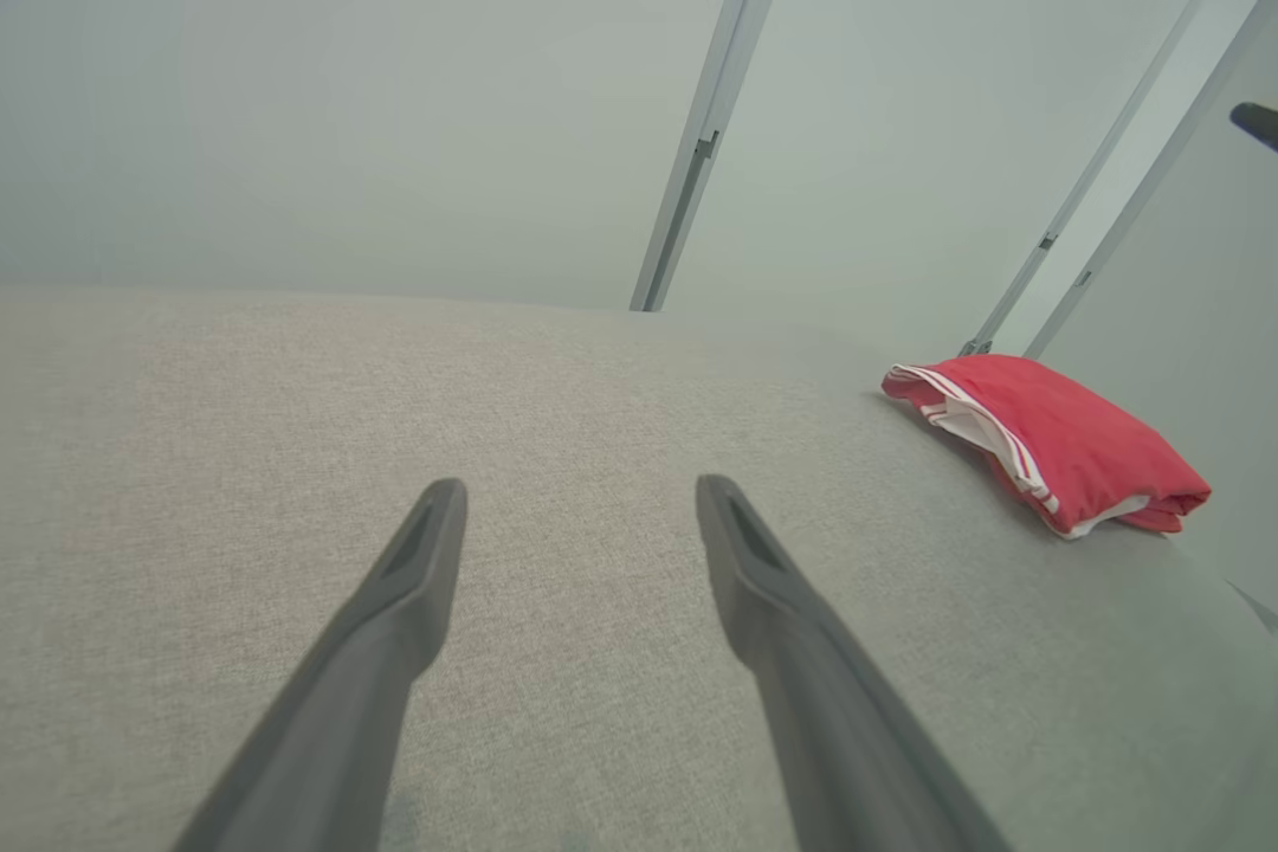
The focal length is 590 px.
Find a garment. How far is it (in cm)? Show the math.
Pixel: (1053, 444)
Endpoints: (954, 358), (1169, 533)
Size in the image = √((1169 - 954)² + (533 - 358)²) = 277 px
Actual size ≈ 20.0 cm
Depth = focal length × actual size / size in the image = 590 × 20.0 / 277 = 42.6 cm
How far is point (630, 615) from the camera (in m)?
0.217
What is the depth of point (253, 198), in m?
0.568
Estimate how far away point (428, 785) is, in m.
0.156
